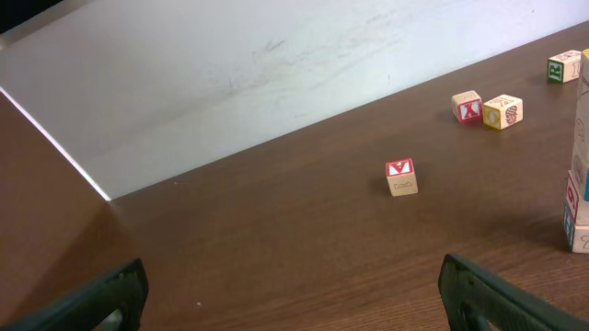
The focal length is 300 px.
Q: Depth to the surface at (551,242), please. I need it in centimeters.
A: It's 24.0 centimeters away.
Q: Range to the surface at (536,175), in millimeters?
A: Close to 300 millimeters.
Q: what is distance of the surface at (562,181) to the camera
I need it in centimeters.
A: Depth: 28.2 centimeters.
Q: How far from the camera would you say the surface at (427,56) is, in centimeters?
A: The surface at (427,56) sits about 56.5 centimeters away.
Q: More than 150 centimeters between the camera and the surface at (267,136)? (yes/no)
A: No
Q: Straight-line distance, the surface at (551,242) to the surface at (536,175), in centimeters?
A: That's roughly 8.7 centimeters.
